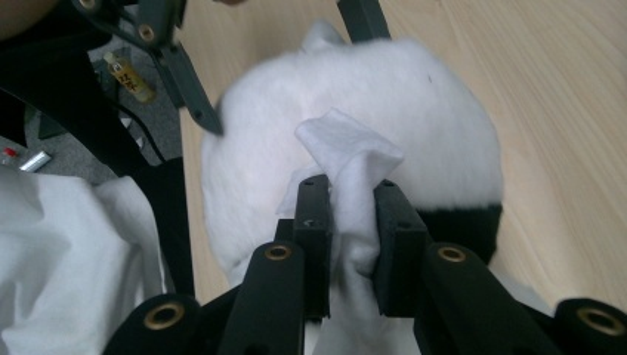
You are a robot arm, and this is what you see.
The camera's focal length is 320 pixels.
In this picture, how far from the camera is the folded white wipe @ <348, 151>? Measure in centimeters. Answer in JSON. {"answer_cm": 8.9}
Need depth of point <450, 92> from the camera. Measure in centimeters. Answer in JSON. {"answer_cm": 12.8}
Checking: how far is point <436, 24> from my camera right now? Measure in centimeters. Answer in JSON. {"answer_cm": 29.4}
